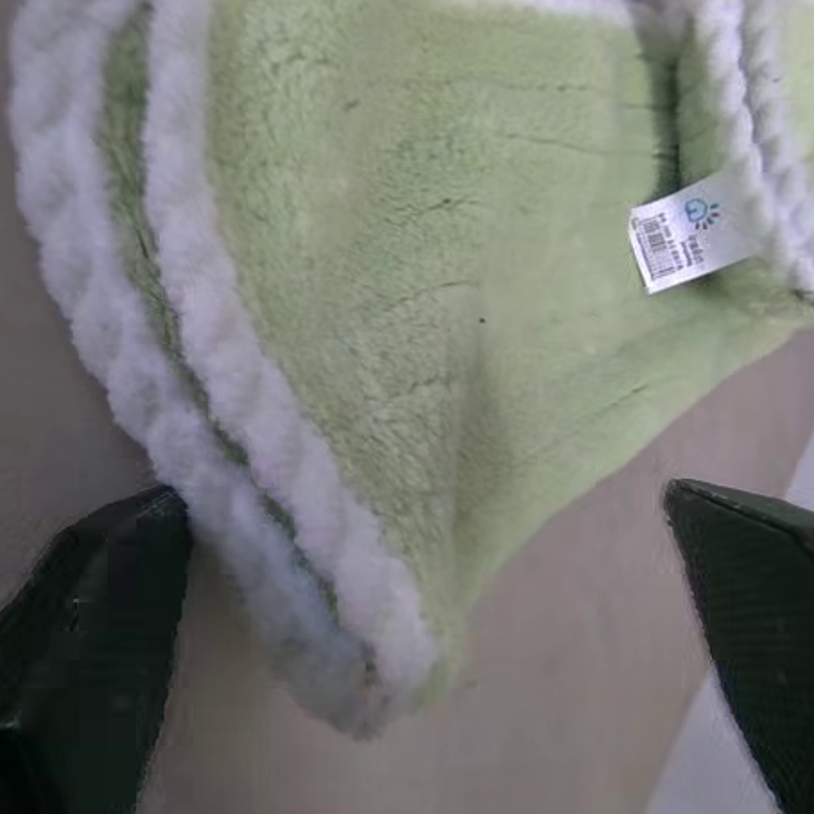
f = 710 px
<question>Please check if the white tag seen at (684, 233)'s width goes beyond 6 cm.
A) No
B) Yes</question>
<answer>A) No</answer>
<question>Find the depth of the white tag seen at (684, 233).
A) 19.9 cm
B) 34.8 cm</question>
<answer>A) 19.9 cm</answer>
